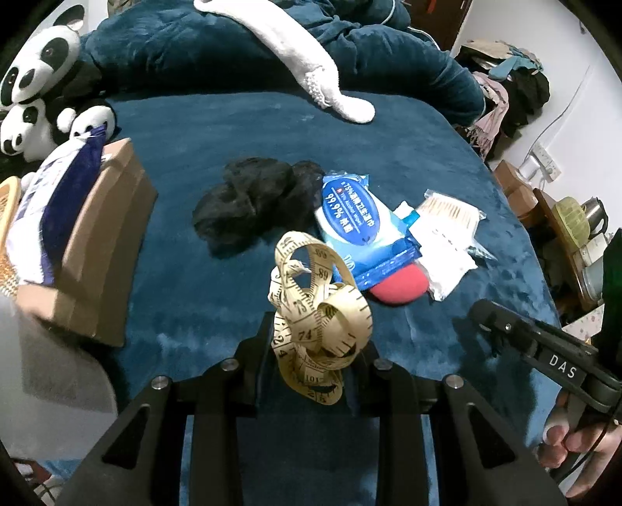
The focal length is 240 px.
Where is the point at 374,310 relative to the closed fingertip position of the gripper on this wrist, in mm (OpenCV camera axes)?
(53, 7, 59)

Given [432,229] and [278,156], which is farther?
[278,156]

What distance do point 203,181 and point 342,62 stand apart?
1.324 feet

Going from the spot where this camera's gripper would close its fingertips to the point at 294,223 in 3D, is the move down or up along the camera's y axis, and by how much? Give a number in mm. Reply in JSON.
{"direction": "up", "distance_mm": 65}

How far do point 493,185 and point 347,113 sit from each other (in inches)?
12.35

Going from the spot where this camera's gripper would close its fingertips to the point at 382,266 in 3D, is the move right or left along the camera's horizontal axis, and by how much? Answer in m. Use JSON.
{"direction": "right", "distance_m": 0.054}

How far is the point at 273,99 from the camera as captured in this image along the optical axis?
37.2 cm

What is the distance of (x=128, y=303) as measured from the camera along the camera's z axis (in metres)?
0.165

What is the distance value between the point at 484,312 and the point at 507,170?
1.416 meters

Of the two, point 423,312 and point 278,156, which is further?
point 278,156

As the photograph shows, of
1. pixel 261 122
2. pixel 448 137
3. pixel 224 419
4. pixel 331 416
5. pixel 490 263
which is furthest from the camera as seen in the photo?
pixel 448 137

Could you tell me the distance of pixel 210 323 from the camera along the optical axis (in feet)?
0.556

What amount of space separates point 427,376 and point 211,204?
219 mm

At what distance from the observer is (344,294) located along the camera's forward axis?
0.253 ft

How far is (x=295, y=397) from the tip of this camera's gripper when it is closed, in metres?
0.067

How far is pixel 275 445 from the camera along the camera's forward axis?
13.0cm

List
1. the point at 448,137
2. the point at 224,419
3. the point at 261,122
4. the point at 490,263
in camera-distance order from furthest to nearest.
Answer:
1. the point at 448,137
2. the point at 261,122
3. the point at 490,263
4. the point at 224,419

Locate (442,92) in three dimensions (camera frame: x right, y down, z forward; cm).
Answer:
(36.8, -46.2, 46.8)

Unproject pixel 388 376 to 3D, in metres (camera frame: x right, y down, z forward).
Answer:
(0.028, 0.041, 0.074)

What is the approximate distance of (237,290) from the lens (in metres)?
0.185

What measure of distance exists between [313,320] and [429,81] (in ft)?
2.239

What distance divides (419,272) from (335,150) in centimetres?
20.8

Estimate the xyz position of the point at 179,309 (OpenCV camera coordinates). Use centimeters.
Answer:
(-10.6, 4.0, 17.0)

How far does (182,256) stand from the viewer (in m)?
0.194

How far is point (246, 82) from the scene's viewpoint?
1.219 ft

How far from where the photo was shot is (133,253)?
0.580 ft

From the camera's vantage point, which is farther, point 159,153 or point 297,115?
point 297,115
